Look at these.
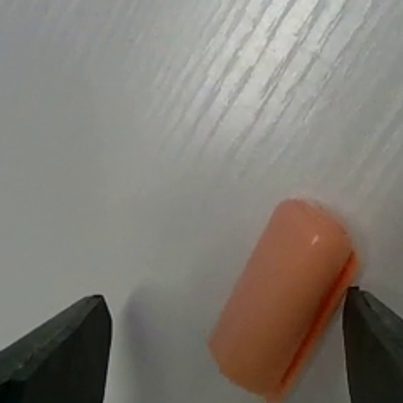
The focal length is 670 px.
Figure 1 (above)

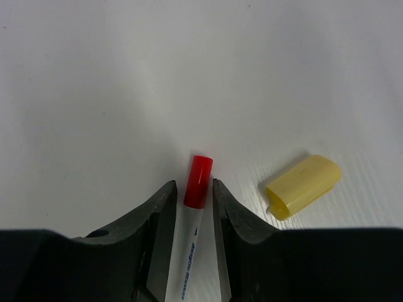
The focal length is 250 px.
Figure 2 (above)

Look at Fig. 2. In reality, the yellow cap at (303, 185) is 0.9 inches wide.
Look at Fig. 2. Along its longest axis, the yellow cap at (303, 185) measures 1.8 inches.
